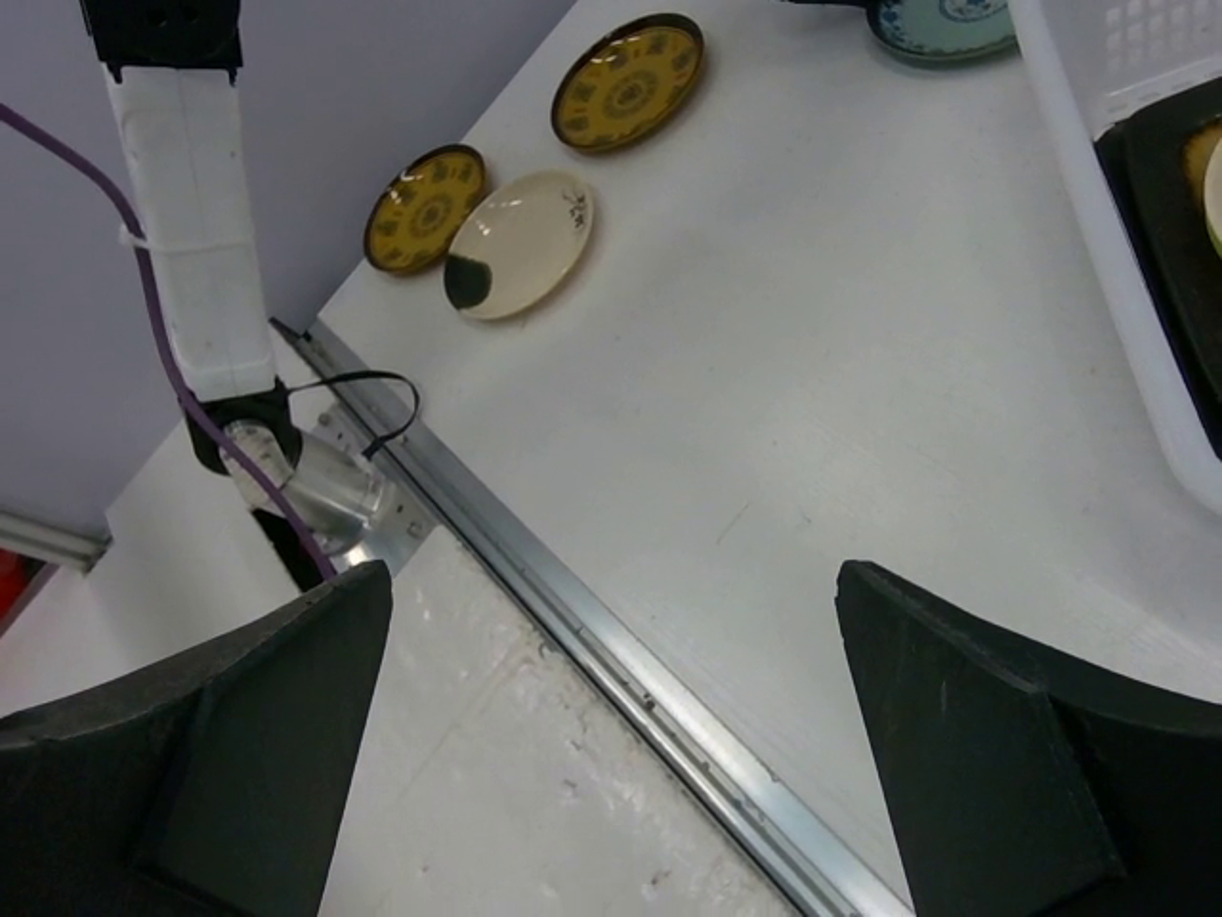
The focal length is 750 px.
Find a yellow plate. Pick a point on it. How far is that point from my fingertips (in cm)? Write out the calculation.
Where the fingertips would meet: pixel (610, 582), depth ≈ 14.9 cm
Yellow plate: pixel (426, 201), depth ≈ 74.7 cm
Forward = object depth - fingertip depth = 74.7 - 14.9 = 59.8 cm
Right of the fingertips ≈ -19.1 cm
Down from the fingertips ≈ -28.5 cm
Total distance = √(forward² + right² + down²) = √(59.8² + (-19.1)² + (-28.5)²) = 68.9 cm
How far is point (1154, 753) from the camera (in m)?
0.062
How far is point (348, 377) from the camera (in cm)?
68.3
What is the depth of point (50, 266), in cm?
65.9
